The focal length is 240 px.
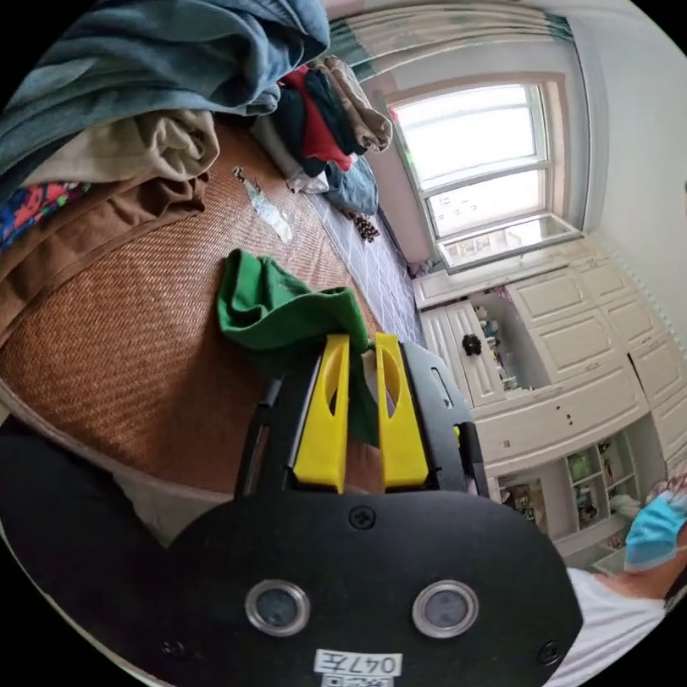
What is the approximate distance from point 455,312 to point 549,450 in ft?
7.700

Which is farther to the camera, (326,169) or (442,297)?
(442,297)

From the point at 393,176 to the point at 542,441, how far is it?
12.980 feet

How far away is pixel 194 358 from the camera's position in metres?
0.350

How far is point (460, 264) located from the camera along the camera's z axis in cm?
348.4

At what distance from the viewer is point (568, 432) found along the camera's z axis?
6.032ft

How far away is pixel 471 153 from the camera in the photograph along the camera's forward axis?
286.6 cm

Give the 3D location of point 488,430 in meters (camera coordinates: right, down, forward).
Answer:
(1.682, 1.048, 2.381)

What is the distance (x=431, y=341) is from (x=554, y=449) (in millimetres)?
2193

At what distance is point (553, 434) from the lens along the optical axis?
1938mm

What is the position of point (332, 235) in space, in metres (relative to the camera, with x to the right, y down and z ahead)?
(-0.064, -0.558, 1.170)

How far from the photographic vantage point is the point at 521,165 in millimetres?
2691

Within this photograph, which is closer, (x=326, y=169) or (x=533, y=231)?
(x=326, y=169)

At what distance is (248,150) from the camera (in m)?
0.596

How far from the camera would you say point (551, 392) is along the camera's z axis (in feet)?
7.072

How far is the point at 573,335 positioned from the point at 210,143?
388.1 centimetres

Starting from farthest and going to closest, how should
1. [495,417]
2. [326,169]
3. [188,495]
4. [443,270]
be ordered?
[443,270]
[495,417]
[326,169]
[188,495]

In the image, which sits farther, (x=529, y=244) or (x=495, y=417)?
(x=529, y=244)

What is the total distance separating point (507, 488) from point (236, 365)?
3.822 m

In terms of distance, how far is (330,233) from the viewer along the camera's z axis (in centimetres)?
116.6

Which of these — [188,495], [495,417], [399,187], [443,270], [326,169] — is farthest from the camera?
[443,270]

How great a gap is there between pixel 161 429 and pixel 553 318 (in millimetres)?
3943

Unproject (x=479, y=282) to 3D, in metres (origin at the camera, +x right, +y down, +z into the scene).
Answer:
(2.133, -0.953, 3.284)
